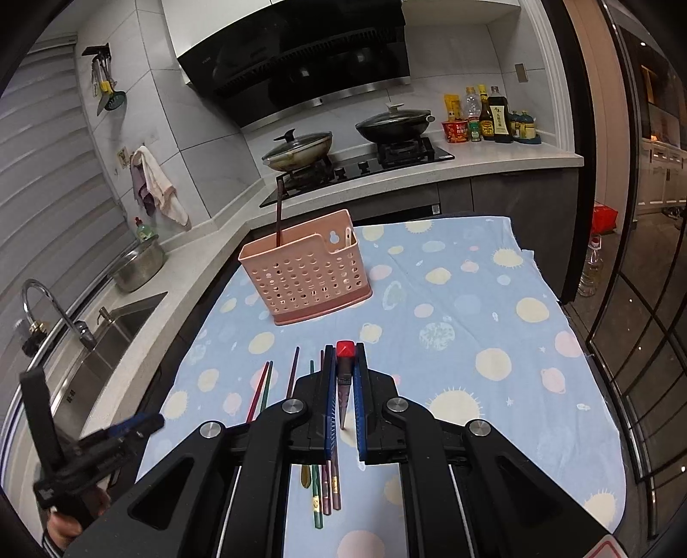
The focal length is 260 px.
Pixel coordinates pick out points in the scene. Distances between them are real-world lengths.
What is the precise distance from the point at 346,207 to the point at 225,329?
0.561 m

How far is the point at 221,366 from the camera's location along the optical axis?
1.399ft

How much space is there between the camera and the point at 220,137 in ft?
3.282

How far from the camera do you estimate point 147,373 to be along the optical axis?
0.408 meters

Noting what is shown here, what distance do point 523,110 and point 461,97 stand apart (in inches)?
12.94

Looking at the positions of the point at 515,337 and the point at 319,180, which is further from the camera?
the point at 319,180

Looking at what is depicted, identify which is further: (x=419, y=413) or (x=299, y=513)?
(x=299, y=513)

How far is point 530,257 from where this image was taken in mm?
420

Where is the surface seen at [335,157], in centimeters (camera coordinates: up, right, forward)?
(68.2, -4.7, 126.9)

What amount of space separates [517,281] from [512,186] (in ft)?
1.935

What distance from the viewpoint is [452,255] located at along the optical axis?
1.596ft

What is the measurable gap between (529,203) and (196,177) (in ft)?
4.106

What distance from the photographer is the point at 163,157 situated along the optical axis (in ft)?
2.445

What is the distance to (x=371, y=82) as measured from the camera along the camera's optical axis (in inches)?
38.21

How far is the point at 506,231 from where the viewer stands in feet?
1.634

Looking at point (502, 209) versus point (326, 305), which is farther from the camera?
point (502, 209)

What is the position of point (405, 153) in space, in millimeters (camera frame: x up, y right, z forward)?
(538, 243, 949)
